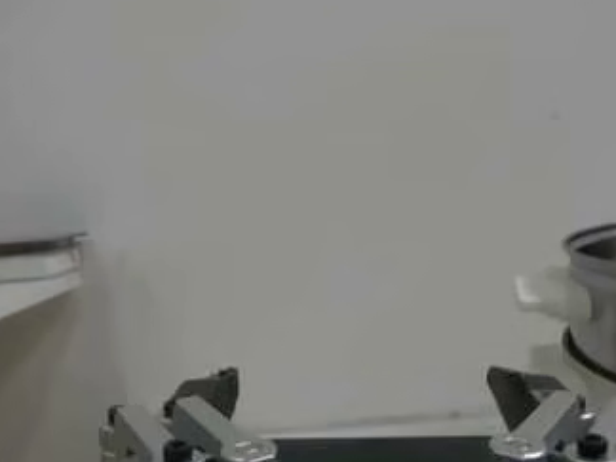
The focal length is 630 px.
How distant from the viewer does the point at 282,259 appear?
70.3 cm

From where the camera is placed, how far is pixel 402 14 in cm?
66.4

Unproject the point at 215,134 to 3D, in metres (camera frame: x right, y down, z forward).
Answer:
(-0.100, -0.106, 0.693)

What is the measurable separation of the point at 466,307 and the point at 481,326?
0.091ft

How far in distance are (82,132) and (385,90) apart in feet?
1.104

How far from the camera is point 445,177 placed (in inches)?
26.75

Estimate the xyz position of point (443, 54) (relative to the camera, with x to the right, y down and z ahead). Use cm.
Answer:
(14.5, -18.8, 66.5)

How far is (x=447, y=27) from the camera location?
662mm

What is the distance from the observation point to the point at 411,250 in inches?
27.20

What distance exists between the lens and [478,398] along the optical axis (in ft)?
2.305

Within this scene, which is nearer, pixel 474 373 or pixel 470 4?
pixel 470 4

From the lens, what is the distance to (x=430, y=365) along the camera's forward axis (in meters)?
0.704

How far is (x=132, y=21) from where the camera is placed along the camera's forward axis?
27.04 inches

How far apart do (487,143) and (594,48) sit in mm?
148

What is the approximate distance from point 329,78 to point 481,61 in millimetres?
163

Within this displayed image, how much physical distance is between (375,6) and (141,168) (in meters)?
0.309

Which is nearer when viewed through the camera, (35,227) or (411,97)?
(411,97)

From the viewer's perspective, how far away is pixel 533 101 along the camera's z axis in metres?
0.664

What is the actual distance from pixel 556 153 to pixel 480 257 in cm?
13.9

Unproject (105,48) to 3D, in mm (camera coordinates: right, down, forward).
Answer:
(-220, -199, 692)
